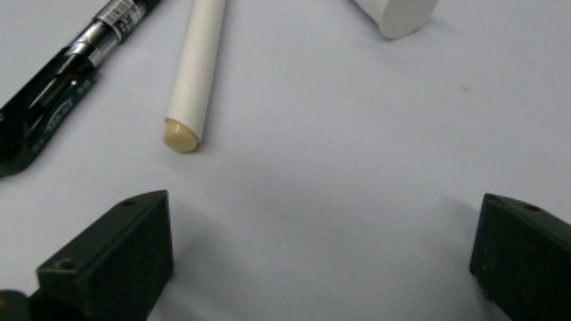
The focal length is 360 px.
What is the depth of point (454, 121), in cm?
12.5
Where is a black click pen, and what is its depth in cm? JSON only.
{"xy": [0, 153], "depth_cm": 10.8}
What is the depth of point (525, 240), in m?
0.07
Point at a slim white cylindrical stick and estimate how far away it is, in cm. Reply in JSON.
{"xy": [184, 119], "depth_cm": 11.0}
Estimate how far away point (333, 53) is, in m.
0.14
